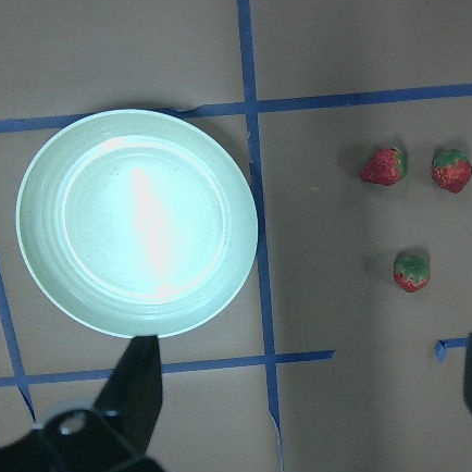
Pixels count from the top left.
The correct sideways move for the gripper to avoid the plate at pixel (x=136, y=222) is to the right.
In this photo, the way the strawberries must go, left or right, to reach the plate at pixel (x=136, y=222) is left.
